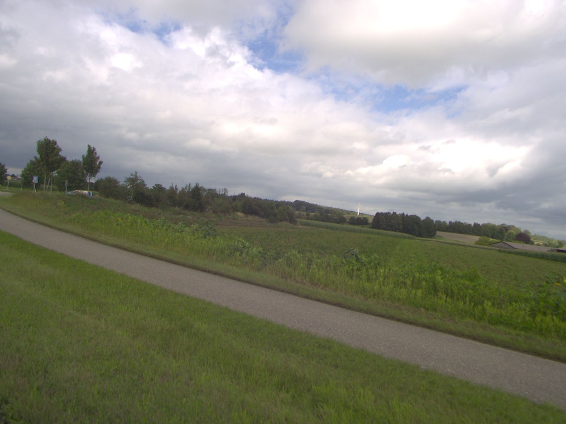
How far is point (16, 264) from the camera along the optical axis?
694 cm

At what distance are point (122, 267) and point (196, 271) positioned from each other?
74.2 inches

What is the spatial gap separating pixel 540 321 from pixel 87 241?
43.8ft

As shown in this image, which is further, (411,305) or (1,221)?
(1,221)

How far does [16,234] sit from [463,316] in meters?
13.6

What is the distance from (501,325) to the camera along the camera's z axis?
7.02 metres

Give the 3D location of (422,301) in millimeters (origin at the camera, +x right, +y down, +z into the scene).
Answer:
(3166, 1977, 7936)

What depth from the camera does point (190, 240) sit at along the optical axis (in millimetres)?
12680

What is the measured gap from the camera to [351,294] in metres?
8.54

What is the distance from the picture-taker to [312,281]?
9728 millimetres

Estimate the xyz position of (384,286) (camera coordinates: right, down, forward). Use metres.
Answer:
(2.53, 1.79, 8.67)

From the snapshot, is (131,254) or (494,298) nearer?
(494,298)

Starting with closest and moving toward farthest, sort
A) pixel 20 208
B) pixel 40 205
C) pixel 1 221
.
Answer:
pixel 1 221, pixel 20 208, pixel 40 205

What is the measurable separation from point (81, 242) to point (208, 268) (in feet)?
17.6

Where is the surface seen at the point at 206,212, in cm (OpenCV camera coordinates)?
(-1715, 7, 7837)

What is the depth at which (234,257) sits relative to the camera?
1131 centimetres

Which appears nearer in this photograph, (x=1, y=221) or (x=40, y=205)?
(x=1, y=221)

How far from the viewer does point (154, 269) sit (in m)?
8.74

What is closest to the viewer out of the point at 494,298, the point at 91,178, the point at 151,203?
the point at 494,298

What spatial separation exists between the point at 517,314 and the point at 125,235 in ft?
43.3

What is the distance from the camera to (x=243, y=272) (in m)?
9.48

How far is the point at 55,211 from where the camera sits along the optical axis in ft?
81.1

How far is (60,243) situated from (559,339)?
43.2 feet
